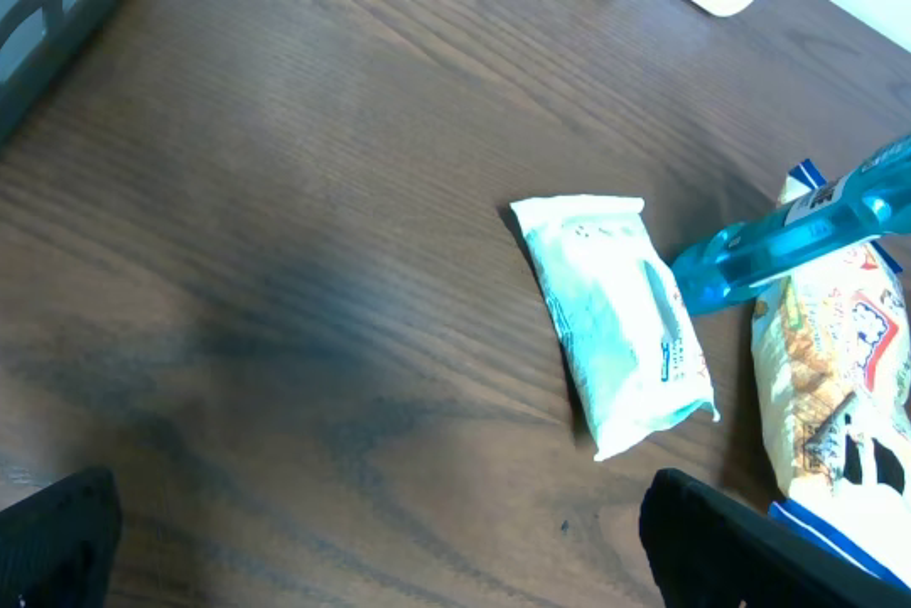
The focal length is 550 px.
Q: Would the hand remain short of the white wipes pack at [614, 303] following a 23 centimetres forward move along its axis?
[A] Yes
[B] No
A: B
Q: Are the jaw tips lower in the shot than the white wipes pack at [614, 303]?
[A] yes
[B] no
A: A
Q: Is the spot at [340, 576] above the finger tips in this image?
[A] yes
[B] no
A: B
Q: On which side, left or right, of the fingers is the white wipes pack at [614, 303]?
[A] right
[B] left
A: A
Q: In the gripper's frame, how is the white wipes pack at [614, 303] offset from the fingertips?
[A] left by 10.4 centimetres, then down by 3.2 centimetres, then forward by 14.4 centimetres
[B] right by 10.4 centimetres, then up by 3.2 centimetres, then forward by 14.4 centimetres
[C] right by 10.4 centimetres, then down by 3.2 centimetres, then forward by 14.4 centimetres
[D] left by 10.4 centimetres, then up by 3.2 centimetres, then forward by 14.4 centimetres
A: C
